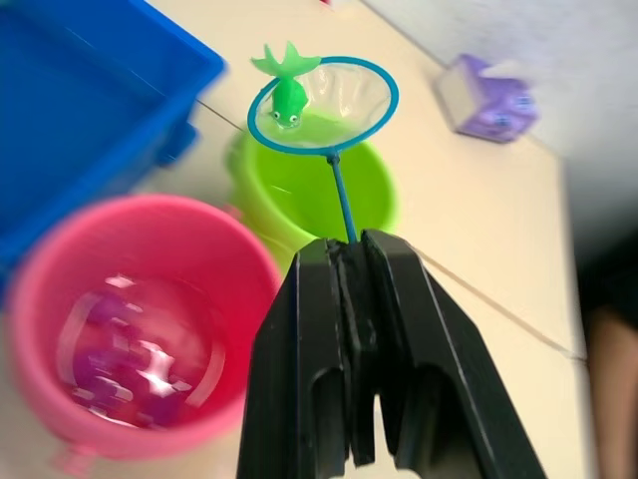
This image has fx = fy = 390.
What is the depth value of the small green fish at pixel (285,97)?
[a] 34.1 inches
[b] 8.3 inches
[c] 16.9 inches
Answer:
[b]
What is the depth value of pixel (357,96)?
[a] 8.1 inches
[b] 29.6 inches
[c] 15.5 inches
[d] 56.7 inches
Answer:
[a]
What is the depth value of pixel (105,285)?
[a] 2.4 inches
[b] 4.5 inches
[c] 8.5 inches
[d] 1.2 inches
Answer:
[c]
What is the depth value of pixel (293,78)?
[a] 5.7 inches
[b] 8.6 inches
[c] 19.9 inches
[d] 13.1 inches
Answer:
[b]
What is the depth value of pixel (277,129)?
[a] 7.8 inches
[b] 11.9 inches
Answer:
[a]
